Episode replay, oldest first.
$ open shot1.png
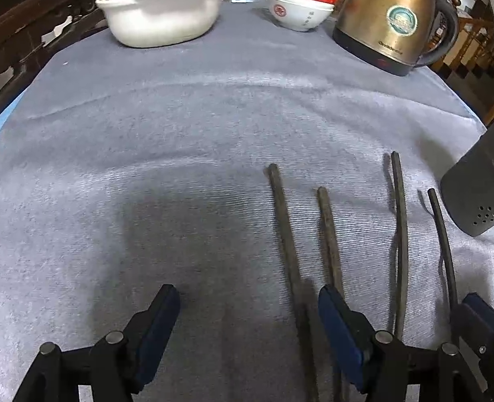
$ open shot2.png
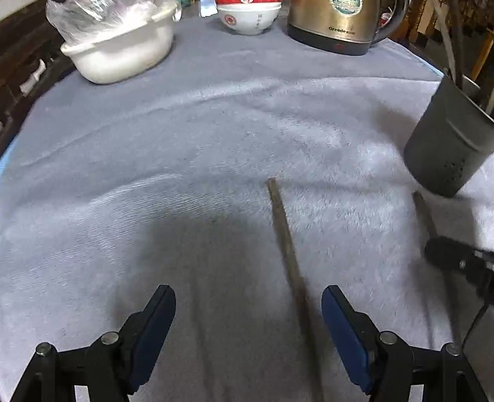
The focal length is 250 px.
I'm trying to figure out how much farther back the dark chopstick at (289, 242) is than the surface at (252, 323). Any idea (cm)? About 2.7 centimetres.
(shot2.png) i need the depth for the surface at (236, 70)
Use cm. About 28.1 centimetres.
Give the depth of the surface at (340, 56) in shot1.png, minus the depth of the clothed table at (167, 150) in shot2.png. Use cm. 9.5 centimetres.
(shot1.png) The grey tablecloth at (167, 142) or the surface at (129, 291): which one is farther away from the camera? The grey tablecloth at (167, 142).
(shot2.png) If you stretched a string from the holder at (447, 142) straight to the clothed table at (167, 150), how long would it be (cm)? About 23.8 centimetres.
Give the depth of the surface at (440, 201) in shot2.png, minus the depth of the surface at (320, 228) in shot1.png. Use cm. 3.1 centimetres.
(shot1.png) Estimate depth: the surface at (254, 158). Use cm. About 17.0 centimetres.
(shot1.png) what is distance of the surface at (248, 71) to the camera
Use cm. About 23.3 centimetres.
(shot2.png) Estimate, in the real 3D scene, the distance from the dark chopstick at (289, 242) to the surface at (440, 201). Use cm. About 15.8 centimetres.
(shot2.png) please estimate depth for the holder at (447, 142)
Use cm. About 14.5 centimetres.
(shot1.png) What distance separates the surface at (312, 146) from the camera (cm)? About 18.4 centimetres.
